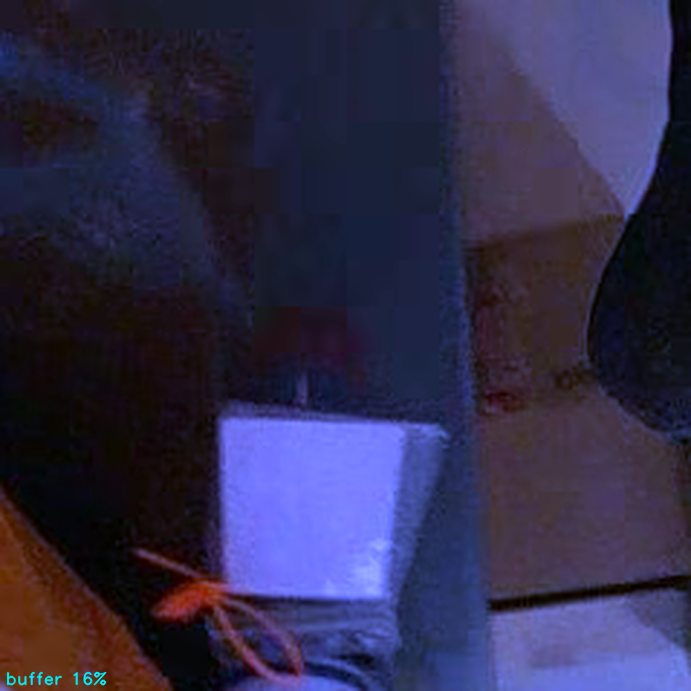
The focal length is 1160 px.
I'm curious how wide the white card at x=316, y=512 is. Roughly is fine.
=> 0.05 m
